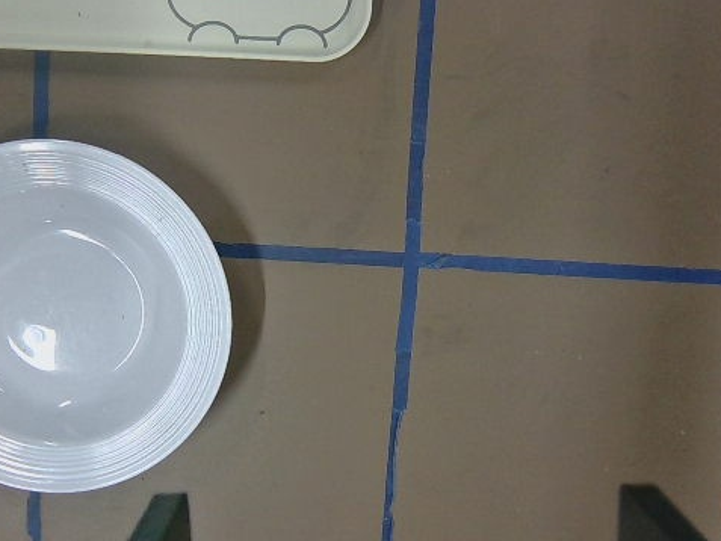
pixel [390, 398] further than 1000 millimetres from cam
Yes or no?
No
Tell me the distance between pixel [360, 244] and pixel [390, 398]. In mm, please. Just the number.
107
I want to know how far pixel [154, 97] is from the camera. In mm, please. Just the number.
445
How far off is pixel [154, 97] from pixel [481, 186], in mm? Just the number.
218
How much is the distance from pixel [582, 466] to pixel [263, 281], in mm? Just the number.
251
Depth reading at pixel [582, 466], in mm? Just the number.
487
